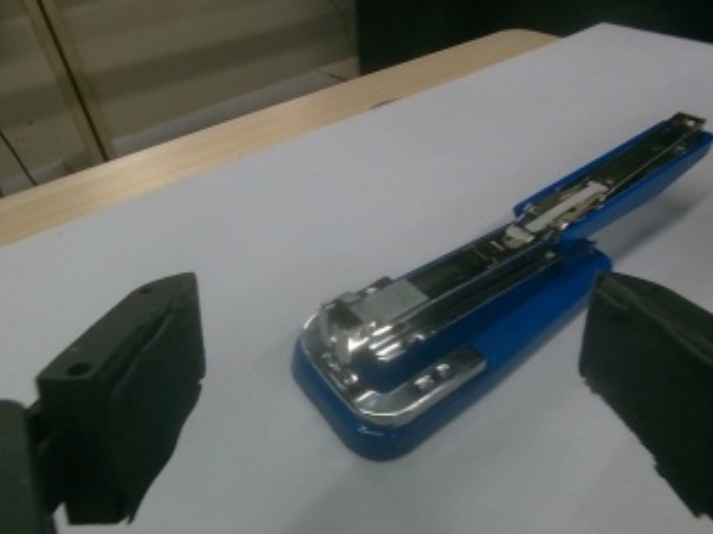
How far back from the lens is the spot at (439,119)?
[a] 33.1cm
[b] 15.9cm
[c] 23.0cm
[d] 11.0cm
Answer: [a]
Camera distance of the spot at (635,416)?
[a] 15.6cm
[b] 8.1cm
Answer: [b]
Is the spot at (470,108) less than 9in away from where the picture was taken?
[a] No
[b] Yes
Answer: [a]
